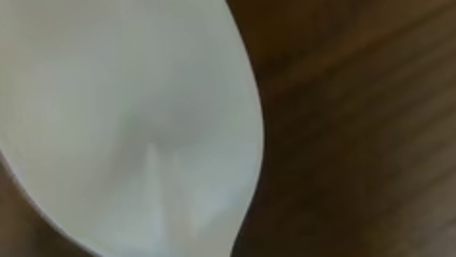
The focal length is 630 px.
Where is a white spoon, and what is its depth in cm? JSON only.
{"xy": [101, 53], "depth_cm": 8.7}
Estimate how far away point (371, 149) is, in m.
0.10
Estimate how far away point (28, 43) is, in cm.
8.6
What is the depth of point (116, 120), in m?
0.09
